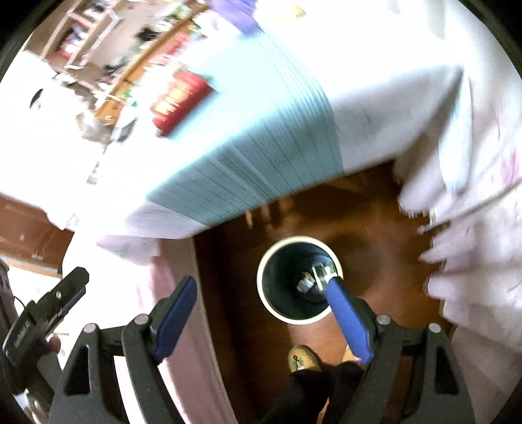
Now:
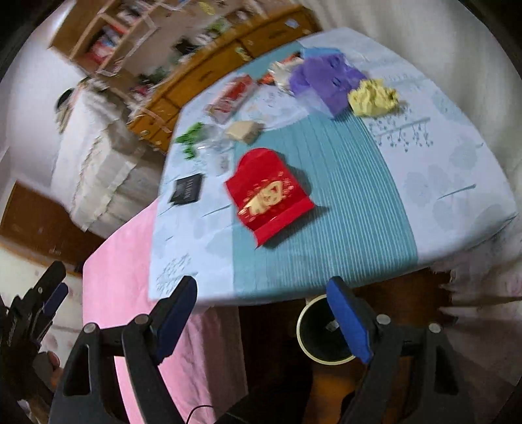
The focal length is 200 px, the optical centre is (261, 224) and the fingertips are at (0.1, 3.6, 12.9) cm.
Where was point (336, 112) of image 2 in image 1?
[243, 28]
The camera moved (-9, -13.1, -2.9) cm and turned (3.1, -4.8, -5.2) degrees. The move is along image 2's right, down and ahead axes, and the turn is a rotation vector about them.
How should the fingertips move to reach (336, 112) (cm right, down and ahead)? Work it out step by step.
Match in image 1: (243, 28)
Lens distortion: too large to triangulate
Depth ≈ 24.0 cm
Right of the camera ≈ 10.8 cm
Down from the camera ≈ -16.1 cm
Offset = (right, down, depth) - fingertips = (10.8, -16.1, 24.0) - (0.1, 3.6, 12.9) = (10.7, -19.7, 11.1) cm
Would the fingertips close on that exact spot? no
